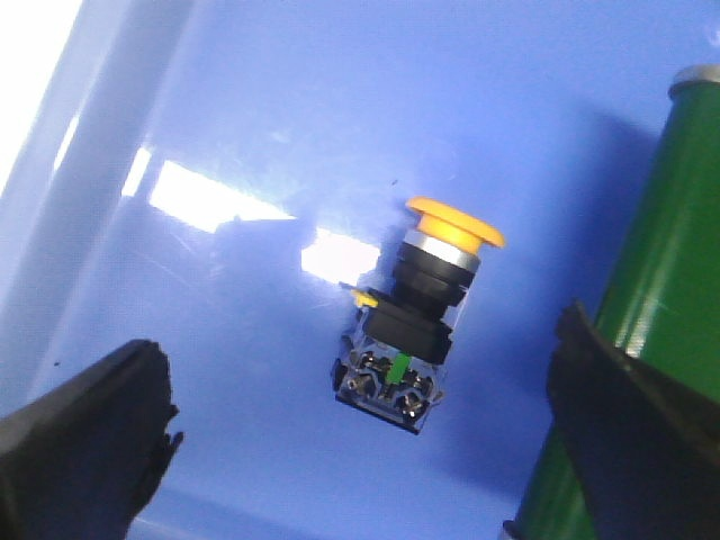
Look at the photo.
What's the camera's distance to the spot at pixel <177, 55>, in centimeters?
20.4

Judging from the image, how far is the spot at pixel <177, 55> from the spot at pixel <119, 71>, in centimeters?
2.5

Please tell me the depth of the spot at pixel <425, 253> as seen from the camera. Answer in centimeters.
19.4

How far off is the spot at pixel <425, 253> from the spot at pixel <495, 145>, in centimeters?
6.2

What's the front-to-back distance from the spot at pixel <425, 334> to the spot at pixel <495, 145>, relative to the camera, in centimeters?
3.5

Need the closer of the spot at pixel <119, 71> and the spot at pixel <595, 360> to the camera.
spot at pixel <595, 360>

